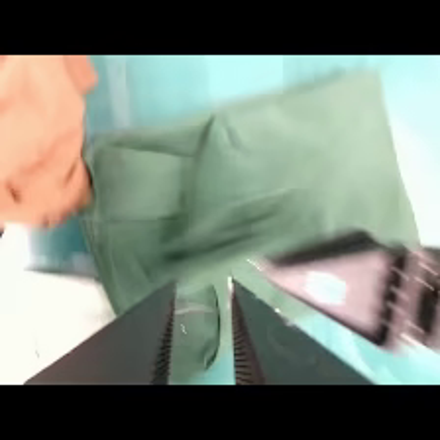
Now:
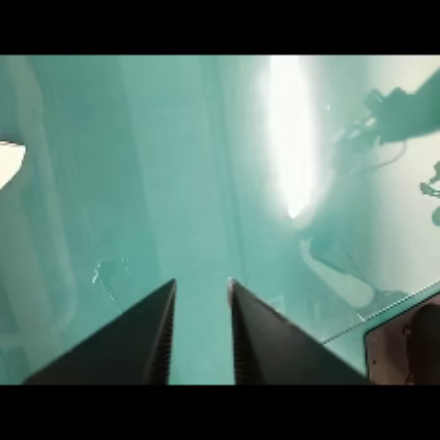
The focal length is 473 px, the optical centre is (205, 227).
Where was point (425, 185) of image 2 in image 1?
out of view
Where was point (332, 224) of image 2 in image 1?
out of view
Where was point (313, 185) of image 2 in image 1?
out of view
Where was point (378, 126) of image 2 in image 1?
out of view
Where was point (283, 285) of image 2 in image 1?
out of view
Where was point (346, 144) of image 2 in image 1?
out of view
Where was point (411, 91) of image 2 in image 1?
out of view
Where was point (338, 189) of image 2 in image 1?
out of view
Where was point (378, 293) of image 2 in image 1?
out of view
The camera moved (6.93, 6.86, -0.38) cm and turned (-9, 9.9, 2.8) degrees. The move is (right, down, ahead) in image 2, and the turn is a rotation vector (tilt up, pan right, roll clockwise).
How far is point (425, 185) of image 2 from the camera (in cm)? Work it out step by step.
In image 1: out of view, so can't triangulate
Depth by eye ≈ 66.0 cm
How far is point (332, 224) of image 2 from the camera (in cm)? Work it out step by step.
In image 1: out of view, so can't triangulate
Depth by eye ≈ 58.8 cm
